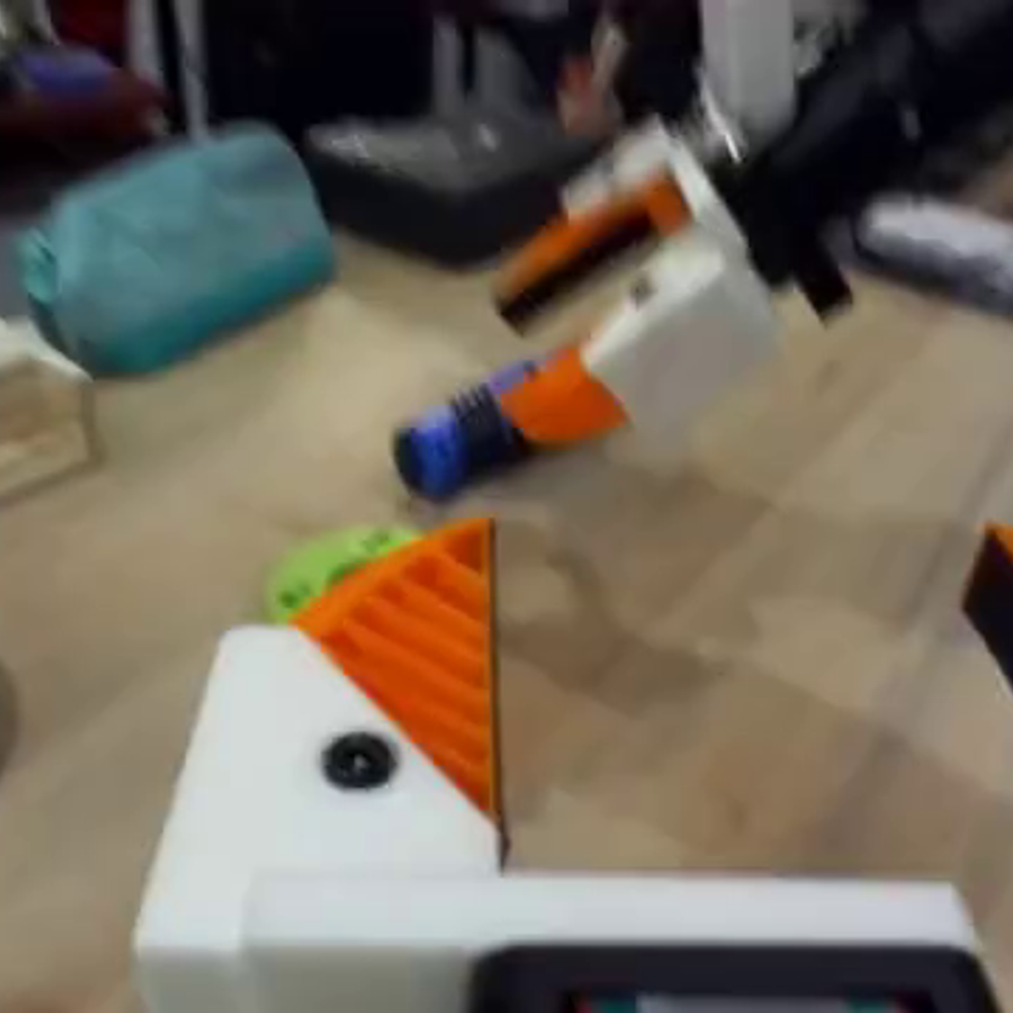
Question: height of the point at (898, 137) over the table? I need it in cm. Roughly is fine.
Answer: It's 22 cm up.

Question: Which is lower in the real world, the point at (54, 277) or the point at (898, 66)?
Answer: The point at (54, 277) is lower.

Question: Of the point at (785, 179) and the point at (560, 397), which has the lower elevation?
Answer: The point at (560, 397) is lower.

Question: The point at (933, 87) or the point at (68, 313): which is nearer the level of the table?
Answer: The point at (68, 313) is lower.

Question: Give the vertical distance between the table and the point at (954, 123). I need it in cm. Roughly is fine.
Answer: It's 22 cm up.

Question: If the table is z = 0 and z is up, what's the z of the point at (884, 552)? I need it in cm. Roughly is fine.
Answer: Its height is 0 cm.

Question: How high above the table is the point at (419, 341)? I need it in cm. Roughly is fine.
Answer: It's 0 cm up.

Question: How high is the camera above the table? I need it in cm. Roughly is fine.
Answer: It's 30 cm up.

